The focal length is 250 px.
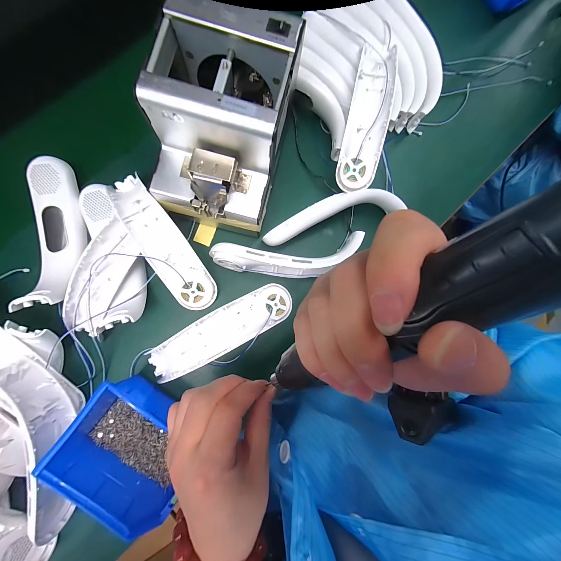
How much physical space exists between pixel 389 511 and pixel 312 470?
7.8cm

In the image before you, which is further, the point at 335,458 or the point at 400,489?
the point at 335,458

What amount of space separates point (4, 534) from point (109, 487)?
0.13 m

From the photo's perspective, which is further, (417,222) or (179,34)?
(179,34)

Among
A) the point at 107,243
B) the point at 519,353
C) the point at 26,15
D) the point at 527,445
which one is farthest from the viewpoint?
the point at 26,15

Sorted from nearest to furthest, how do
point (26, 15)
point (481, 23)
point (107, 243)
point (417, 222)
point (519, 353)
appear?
point (417, 222), point (519, 353), point (107, 243), point (481, 23), point (26, 15)

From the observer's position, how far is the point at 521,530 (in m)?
0.14

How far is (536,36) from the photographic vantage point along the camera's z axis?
0.45 metres

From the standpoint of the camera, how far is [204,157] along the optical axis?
25.1 cm

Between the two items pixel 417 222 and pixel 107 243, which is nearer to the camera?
pixel 417 222

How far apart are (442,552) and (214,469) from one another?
0.14 meters

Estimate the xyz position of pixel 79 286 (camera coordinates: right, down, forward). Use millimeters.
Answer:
(-234, 7, 286)

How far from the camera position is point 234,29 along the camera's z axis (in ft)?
0.73

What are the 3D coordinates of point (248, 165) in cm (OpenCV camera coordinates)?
(-3.6, -13.0, 27.6)

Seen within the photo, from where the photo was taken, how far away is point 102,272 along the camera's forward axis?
0.30m

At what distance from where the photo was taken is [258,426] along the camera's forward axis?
197mm

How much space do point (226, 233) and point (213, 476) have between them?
27.4 cm

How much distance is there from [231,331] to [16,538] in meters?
0.32

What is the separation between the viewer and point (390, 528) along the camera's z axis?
15.6cm

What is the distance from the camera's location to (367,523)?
0.542 ft

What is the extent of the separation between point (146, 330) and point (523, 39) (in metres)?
0.82

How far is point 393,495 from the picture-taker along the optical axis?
7.28 inches

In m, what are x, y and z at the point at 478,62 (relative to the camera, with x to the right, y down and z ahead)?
(0.348, -0.383, 0.432)
